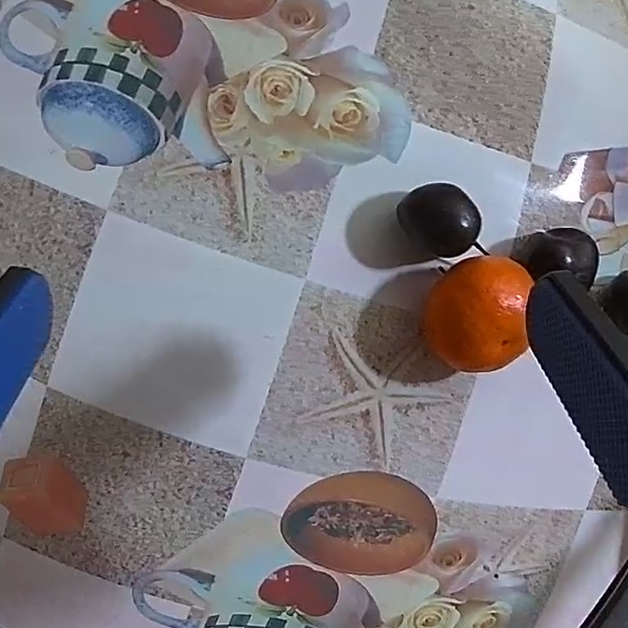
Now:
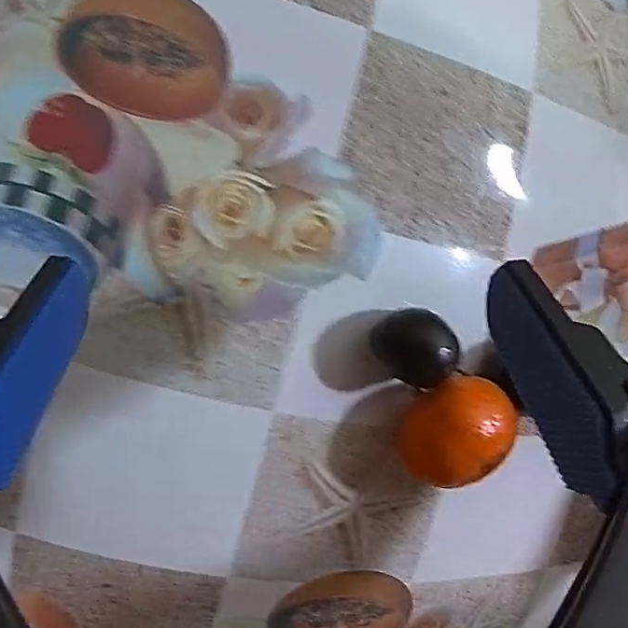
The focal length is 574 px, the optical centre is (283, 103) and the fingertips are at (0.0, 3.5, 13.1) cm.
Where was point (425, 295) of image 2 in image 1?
[451, 175]
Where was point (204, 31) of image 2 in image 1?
out of view
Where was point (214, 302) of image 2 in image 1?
[257, 171]
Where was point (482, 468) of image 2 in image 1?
[507, 346]
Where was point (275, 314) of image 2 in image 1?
[312, 186]
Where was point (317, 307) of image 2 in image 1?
[351, 183]
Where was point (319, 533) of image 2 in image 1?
[342, 420]
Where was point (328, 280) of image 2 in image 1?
[362, 159]
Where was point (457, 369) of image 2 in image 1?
[480, 245]
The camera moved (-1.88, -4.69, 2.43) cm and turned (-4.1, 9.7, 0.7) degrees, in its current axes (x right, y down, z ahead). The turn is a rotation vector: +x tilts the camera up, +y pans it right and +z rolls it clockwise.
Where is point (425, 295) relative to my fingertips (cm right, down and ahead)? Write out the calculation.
Match in image 1: (451, 175)
Lens distortion: noticeable, but triangulation still works here
Without the rotation = (451, 175) rotated by (4.1, -9.7, -0.7) degrees = (349, 130)
Shift in y = 130 - 295 = -165 px
Pixels from centre = 130 - 103 = 27 px
Depth = (focal length * move down - pixels from centre * move ahead) / shift = (574 * (-4.69) - 27 * 2.43) / (-165) = (-2692.06 - 65.61) / (-165) = -2757.67 / (-165) = 16.7 cm
Right of the camera: about 4.4 cm
Down from the camera: about 5.9 cm
Offset = (right, down, depth) - fingertips = (4.4, 5.9, 16.7) - (0.0, 3.5, 13.1) = (4.4, 2.4, 3.6) cm
Between the fingers? no
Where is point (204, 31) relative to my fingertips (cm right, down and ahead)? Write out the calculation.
Match in image 1: out of view, so can't triangulate
Depth by eye: about 16.8 cm
Right of the camera = (x - centre x) * depth / focal length = (204 - 283) * 16.8 / 574 = -2.3 cm
Down from the camera = (y - centre y) * depth / focal length = (31 - 103) * 16.8 / 574 = -2.1 cm
Offset = (right, down, depth) - fingertips = (-2.3, -2.1, 16.8) - (0.0, 3.5, 13.1) = (-2.3, -5.6, 3.7) cm
Between the fingers? no
